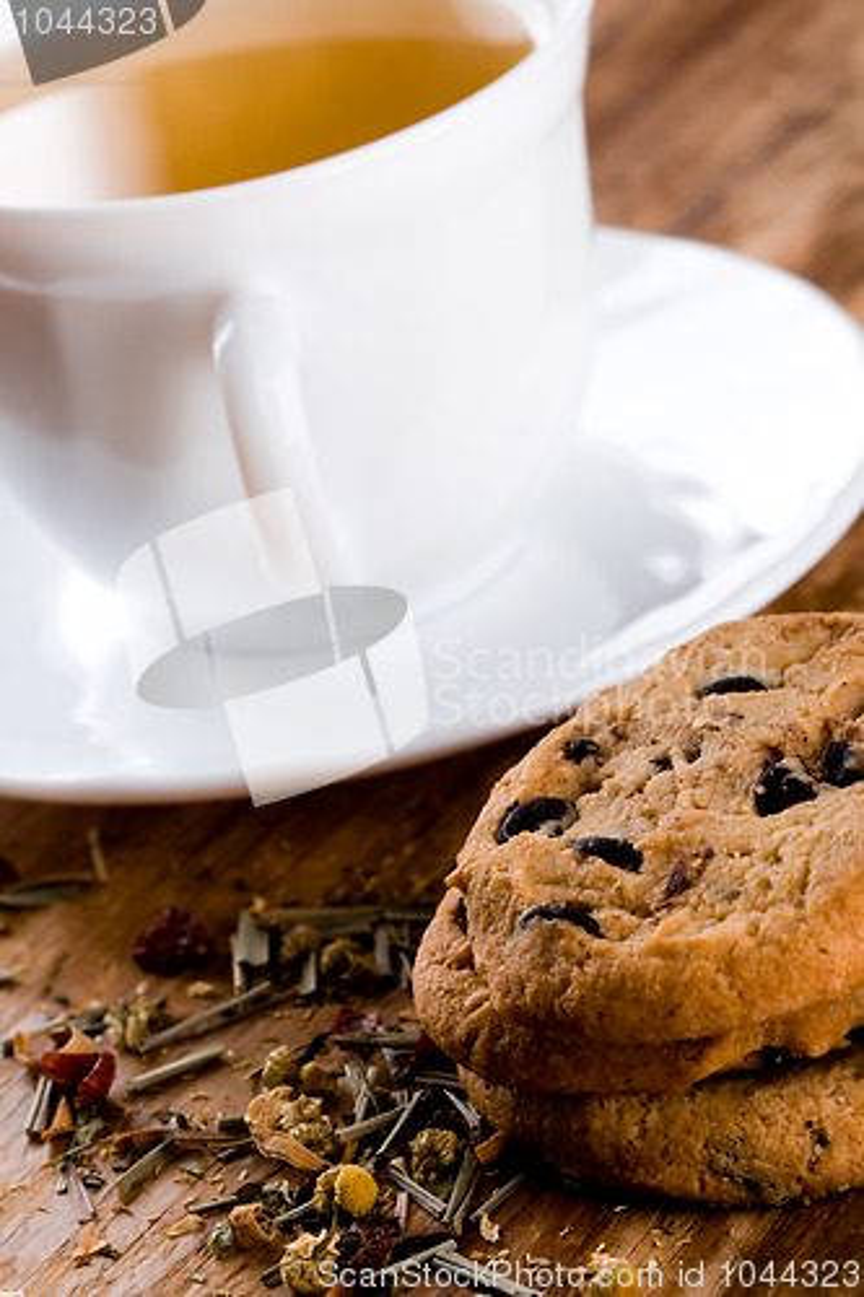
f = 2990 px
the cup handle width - 1.0 centimeters
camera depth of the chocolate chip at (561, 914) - 34.5 centimeters
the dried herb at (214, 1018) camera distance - 39.4 centimeters
